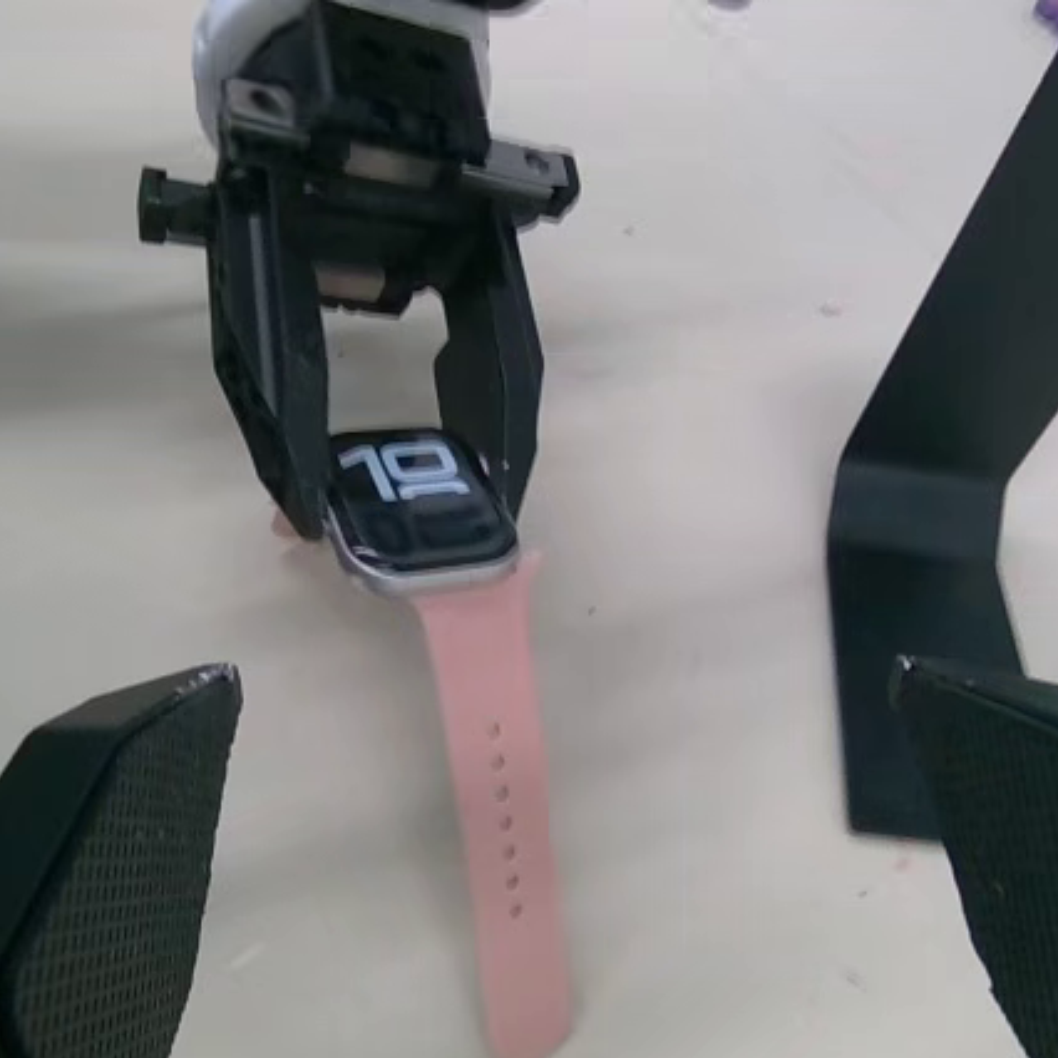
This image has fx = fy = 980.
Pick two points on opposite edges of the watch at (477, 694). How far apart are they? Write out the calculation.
Physical span ~ 12.9 cm
Opposite edges: (395, 430), (570, 989)
Span in pixels = sqrt((570 - 395)**2 + (989 - 430)**2) = 586 px
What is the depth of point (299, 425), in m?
0.177
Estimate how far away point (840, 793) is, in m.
0.258
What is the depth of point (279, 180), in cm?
19.1
